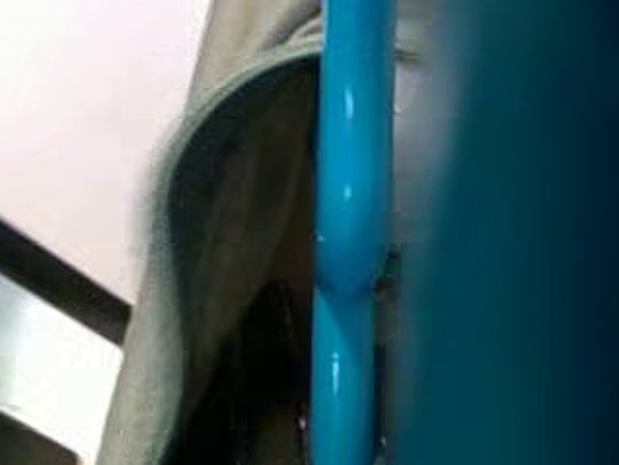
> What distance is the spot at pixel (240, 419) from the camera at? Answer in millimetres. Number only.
74
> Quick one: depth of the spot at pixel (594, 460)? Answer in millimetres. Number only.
132
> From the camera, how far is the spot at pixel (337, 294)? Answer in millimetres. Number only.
71
